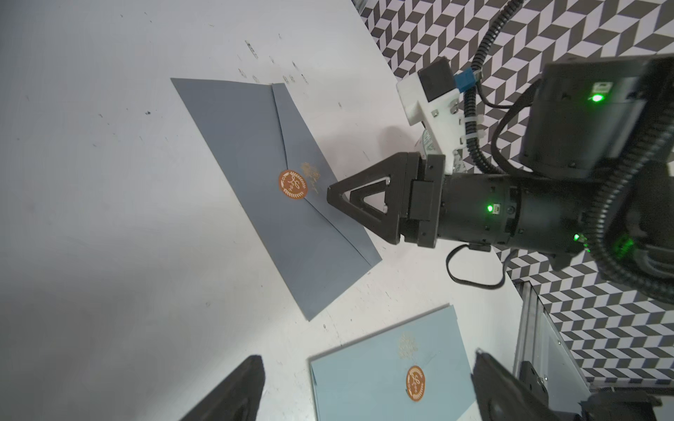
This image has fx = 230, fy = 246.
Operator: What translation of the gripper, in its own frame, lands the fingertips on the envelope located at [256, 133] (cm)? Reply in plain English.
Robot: Roughly 10.0 centimeters to the left, 5.9 centimeters up and 18.6 centimeters forward.
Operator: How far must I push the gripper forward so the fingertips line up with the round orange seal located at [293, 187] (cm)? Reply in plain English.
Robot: About 16.7 centimeters, forward only.
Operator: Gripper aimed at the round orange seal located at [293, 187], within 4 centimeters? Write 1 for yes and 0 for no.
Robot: 0
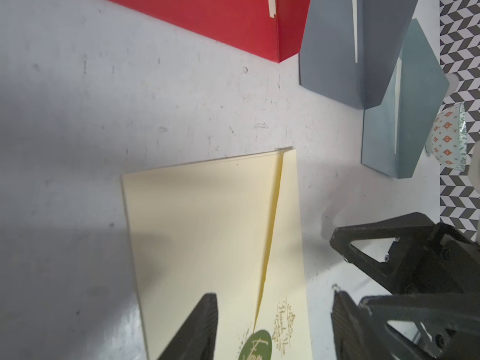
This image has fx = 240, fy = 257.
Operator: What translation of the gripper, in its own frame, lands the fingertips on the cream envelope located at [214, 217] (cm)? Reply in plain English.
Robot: Roughly 2.6 centimeters to the left, 0.3 centimeters up and 4.1 centimeters forward.
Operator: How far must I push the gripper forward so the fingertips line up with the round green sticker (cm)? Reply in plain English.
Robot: About 2.4 centimeters, forward only.
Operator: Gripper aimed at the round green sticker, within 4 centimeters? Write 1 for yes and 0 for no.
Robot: 0
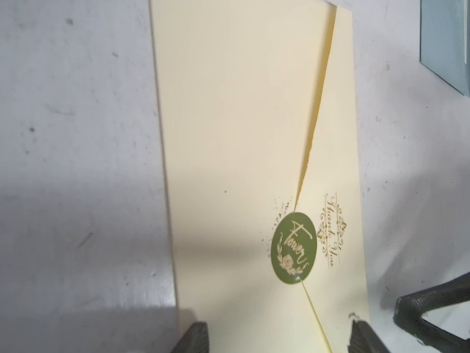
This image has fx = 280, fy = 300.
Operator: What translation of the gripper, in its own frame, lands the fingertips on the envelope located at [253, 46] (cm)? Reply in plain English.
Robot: Roughly 0.5 centimeters to the left, 7.8 centimeters up and 6.5 centimeters forward.
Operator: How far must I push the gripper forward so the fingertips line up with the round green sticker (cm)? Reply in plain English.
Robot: About 4.3 centimeters, forward only.
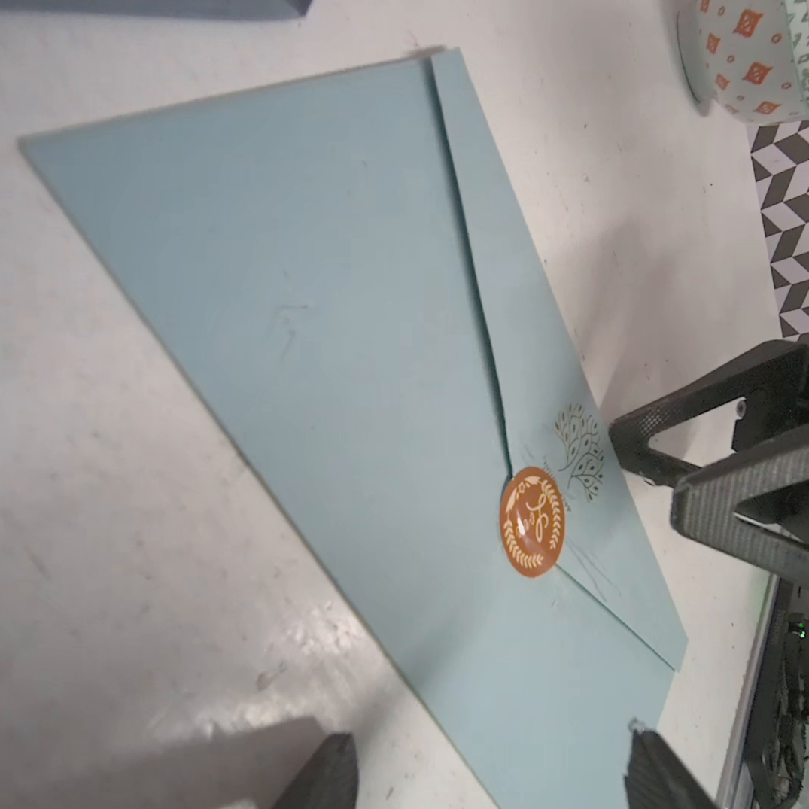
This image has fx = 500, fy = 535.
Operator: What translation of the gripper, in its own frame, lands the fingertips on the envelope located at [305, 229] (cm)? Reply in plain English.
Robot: Roughly 3.3 centimeters to the left, 8.1 centimeters up and 5.1 centimeters forward.
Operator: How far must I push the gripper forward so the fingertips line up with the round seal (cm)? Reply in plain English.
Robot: About 6.9 centimeters, forward only.
